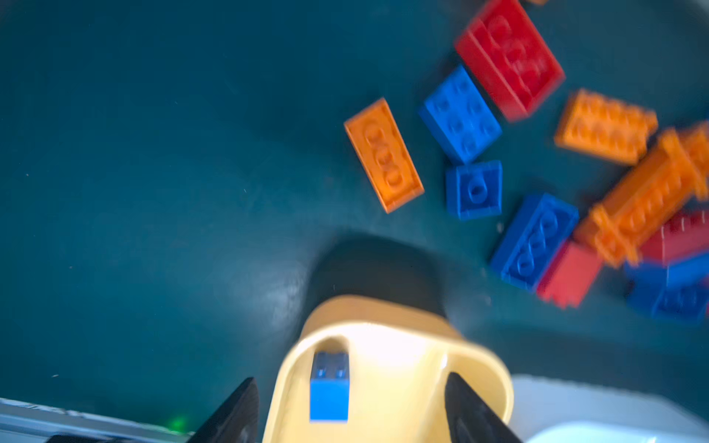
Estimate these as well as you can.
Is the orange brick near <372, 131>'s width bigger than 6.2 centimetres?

no

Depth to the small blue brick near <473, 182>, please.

roughly 177 millimetres

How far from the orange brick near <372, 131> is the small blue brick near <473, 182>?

roughly 80 millimetres

